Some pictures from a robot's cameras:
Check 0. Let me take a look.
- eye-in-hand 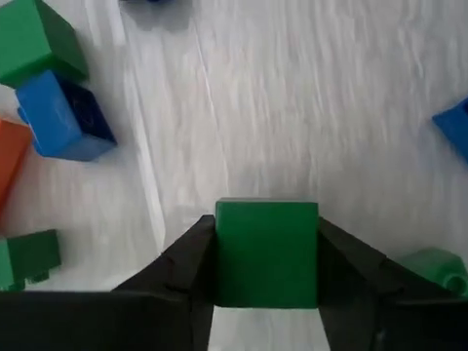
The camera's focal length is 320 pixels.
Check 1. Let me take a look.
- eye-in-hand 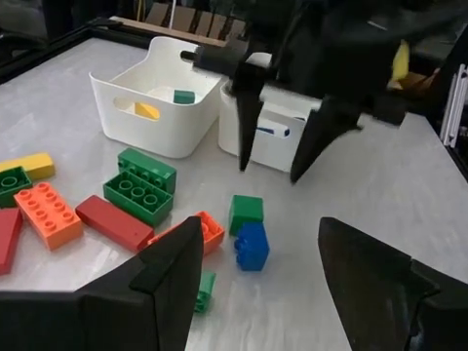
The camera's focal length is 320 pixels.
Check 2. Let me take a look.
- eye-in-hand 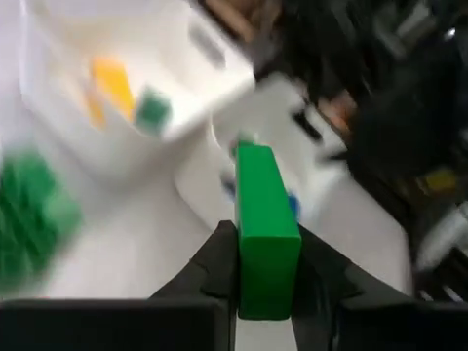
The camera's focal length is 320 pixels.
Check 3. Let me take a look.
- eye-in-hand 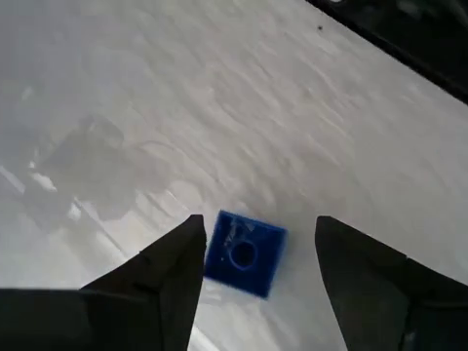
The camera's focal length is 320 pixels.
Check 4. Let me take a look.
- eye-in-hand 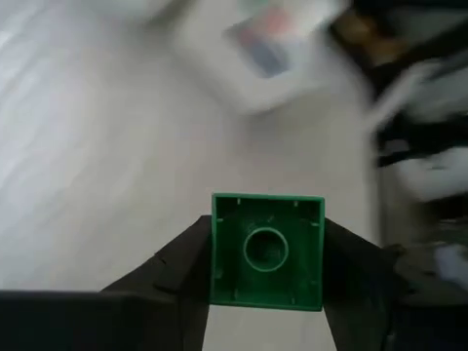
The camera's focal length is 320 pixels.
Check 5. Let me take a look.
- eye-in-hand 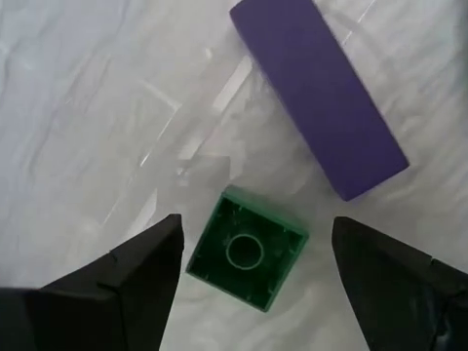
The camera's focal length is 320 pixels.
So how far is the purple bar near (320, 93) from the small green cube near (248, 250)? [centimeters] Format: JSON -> {"estimate_cm": 6.0}
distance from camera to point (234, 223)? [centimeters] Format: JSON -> {"estimate_cm": 11.5}
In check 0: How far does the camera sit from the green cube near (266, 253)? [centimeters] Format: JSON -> {"estimate_cm": 9.0}
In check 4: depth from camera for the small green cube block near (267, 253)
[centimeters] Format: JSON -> {"estimate_cm": 9.4}
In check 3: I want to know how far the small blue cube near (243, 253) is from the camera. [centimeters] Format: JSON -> {"estimate_cm": 14.5}
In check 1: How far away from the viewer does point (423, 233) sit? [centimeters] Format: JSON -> {"estimate_cm": 37.5}
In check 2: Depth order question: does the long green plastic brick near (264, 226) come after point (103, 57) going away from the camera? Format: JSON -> {"estimate": false}
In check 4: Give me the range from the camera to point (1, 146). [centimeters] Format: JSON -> {"estimate_cm": 16.6}
